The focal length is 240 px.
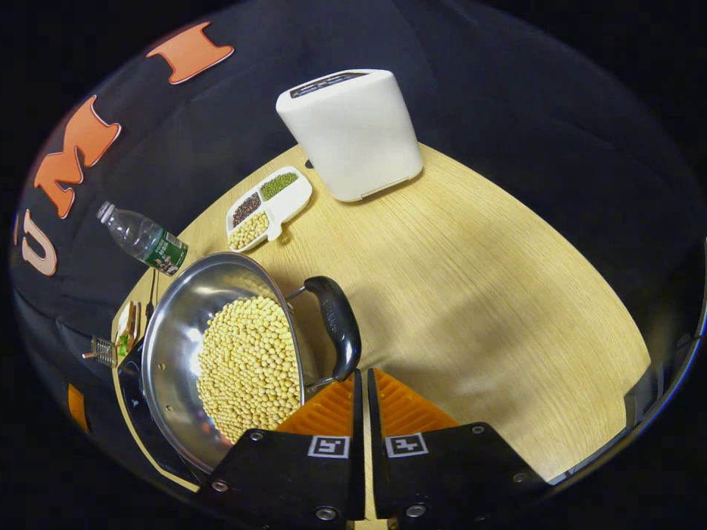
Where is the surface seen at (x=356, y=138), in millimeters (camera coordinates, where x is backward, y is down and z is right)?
(-187, -132, 2)

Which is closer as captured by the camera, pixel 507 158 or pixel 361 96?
pixel 361 96

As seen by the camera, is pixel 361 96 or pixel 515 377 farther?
pixel 361 96

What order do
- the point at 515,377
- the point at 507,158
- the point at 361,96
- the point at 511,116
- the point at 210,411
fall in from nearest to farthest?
the point at 515,377 < the point at 361,96 < the point at 210,411 < the point at 511,116 < the point at 507,158

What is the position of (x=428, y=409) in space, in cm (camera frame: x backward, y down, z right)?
(-8.5, 7.5, 3.4)

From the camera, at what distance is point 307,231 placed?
0.900 ft

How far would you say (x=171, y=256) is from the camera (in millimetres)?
254

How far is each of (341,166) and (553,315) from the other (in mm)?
242

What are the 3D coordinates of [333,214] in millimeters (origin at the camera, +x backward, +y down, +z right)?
(-273, -68, -24)

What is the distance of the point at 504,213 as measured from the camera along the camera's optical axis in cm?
18.9

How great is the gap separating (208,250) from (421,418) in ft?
1.392

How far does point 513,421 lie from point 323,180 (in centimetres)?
30.8

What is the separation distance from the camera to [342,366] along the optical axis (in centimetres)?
11.6

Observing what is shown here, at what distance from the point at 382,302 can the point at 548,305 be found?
0.141 m

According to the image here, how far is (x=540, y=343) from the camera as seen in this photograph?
0.125 metres

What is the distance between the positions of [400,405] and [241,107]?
62.5 cm

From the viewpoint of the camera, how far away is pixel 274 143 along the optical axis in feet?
1.603

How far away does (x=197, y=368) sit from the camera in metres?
0.223

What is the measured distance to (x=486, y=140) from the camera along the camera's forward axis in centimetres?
48.1

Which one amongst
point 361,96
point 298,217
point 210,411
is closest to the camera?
point 361,96

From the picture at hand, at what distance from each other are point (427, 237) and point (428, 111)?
56.7cm

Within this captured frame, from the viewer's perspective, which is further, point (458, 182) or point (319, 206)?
point (319, 206)

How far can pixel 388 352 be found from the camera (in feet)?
0.555
